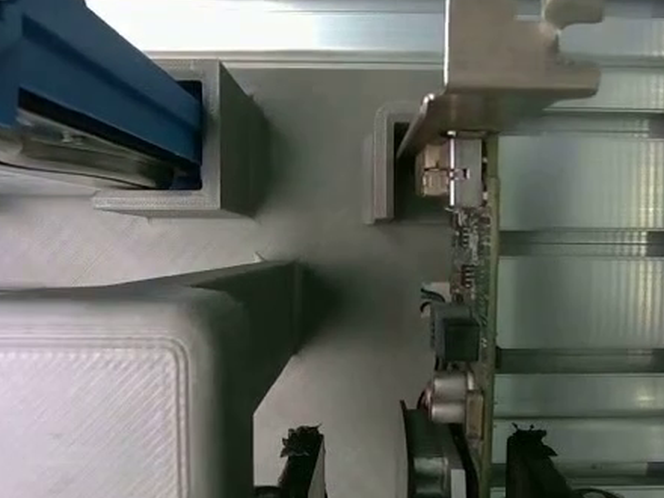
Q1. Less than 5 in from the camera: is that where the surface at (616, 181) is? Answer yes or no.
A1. No

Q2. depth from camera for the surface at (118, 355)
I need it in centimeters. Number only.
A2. 5.4

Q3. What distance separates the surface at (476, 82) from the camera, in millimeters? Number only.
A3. 71

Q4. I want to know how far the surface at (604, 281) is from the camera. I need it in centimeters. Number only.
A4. 18.9

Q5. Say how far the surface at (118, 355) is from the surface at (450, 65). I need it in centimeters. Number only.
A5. 4.9

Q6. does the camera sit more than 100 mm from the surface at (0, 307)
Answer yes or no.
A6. No

